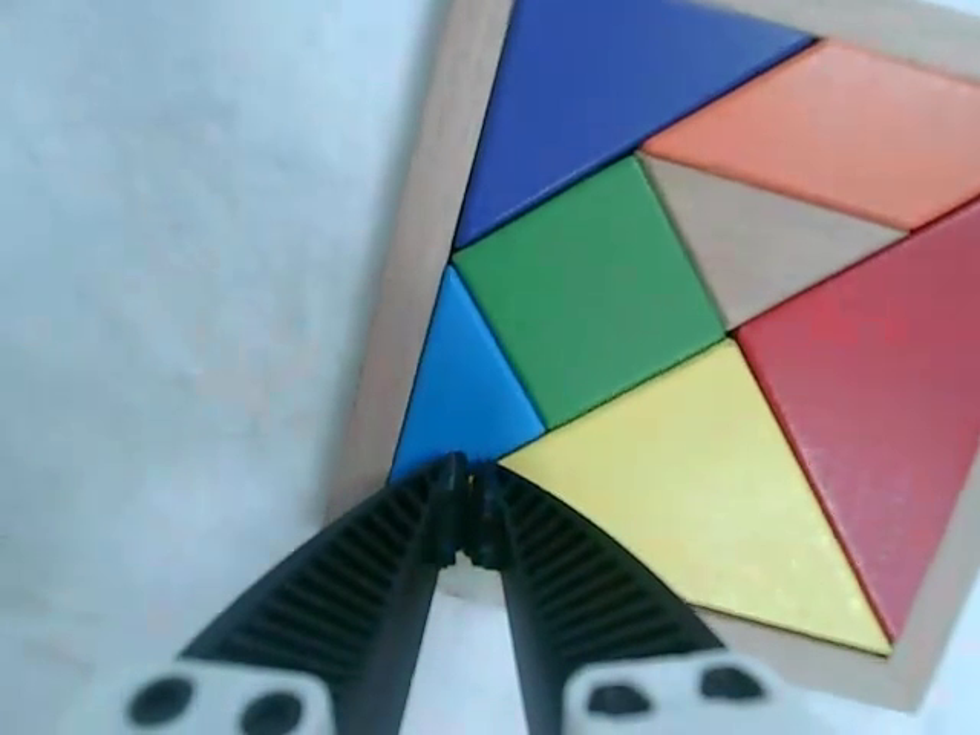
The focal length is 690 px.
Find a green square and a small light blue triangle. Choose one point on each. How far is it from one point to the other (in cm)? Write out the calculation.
Green square: pixel (591, 299), depth ~ 12.1 cm
Small light blue triangle: pixel (455, 389), depth ~ 12.5 cm
Offset across the image ~ 2.9 cm
Depth offset = 12.5 - 12.1 = 0.4 cm
Distance = sqrt(offset across the image**2 + depth offset**2) = sqrt(2.9**2 + 0.4**2) = 2.9 cm
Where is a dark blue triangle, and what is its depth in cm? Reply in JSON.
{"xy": [596, 91], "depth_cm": 11.4}
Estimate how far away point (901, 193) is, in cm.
11.8
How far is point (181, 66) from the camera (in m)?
0.121
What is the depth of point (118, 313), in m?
0.129
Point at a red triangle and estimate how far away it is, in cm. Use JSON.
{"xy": [873, 398], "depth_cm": 12.6}
